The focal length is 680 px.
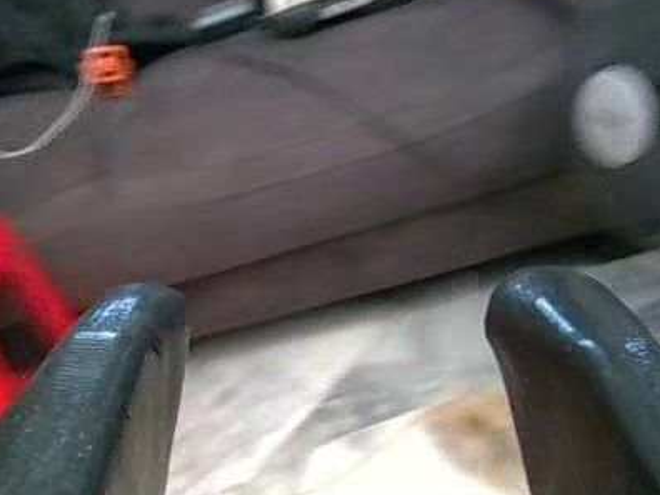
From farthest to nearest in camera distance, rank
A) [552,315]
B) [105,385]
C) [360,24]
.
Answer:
[360,24], [552,315], [105,385]

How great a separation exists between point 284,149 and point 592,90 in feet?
1.191

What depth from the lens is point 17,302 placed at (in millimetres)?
855

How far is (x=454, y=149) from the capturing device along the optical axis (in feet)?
2.890

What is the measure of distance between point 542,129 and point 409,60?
192 millimetres

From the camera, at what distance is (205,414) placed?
989 millimetres

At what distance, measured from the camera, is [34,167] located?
2.904ft

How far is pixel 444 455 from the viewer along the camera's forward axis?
856 millimetres

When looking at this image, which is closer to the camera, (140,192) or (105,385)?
(105,385)

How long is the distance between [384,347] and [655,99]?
52.8 centimetres

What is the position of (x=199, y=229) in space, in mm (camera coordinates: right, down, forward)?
(-173, -23, 880)

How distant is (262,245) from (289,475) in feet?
1.004

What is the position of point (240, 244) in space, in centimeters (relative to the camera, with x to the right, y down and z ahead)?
(-12.1, -0.4, 90.4)

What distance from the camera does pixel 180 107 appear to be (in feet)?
2.961

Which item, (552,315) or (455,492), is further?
(455,492)

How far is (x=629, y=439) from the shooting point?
2.52 inches

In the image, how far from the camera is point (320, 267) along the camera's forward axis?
0.975m

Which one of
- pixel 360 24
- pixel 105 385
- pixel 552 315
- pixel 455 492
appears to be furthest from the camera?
pixel 360 24

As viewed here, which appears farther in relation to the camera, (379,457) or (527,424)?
(379,457)

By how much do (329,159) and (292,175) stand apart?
0.051 metres

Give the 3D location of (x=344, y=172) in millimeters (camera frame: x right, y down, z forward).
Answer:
(16, -95, 874)

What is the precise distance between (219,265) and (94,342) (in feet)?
2.816

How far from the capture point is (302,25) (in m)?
0.961
